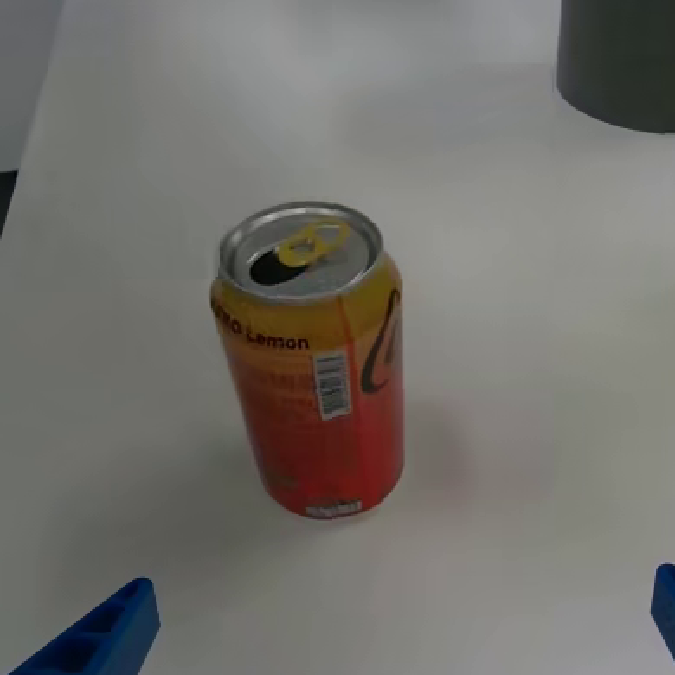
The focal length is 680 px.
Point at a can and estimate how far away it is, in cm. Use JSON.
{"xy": [310, 322], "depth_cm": 21.2}
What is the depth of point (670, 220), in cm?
44.9
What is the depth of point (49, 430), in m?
0.32
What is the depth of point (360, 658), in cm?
25.2
